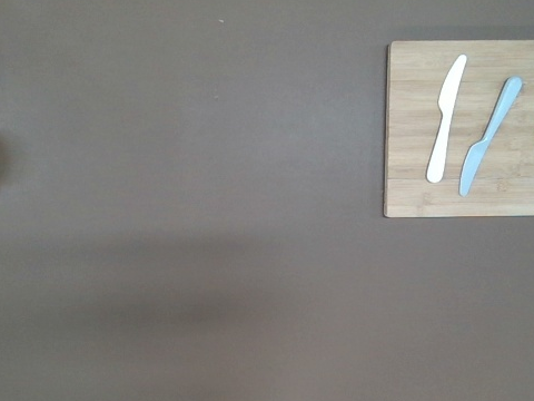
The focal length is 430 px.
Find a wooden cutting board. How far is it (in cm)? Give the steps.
Pixel: (521, 181)
Opposite edges: (507, 41), (507, 215)
Apparent size = 215 − 41 = 174 px
Physical size ≈ 24.0 cm
Distance from the camera = focal length × physical size ÷ apparent size = 430 × 24.0 ÷ 174 = 59.3 cm
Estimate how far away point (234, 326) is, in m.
0.656
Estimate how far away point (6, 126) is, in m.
0.596
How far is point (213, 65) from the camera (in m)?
0.590
